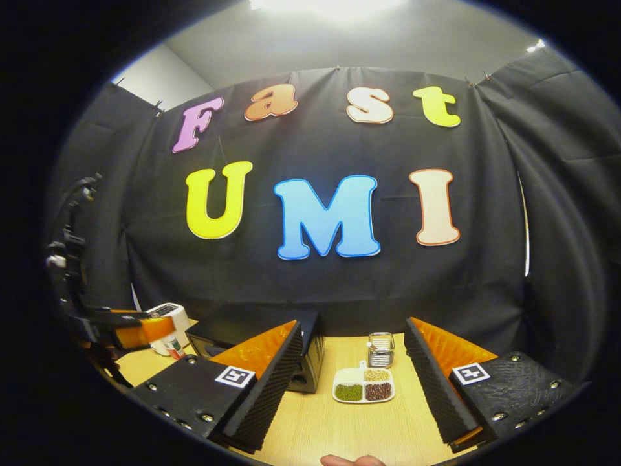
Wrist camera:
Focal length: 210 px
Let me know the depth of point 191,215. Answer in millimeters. 748 millimeters.
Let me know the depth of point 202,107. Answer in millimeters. 736 millimeters.
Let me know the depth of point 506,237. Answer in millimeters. 493 millimeters.
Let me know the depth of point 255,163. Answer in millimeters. 688 millimeters.
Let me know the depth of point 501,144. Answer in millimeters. 456 millimeters.
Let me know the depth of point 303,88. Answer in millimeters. 642 millimeters.
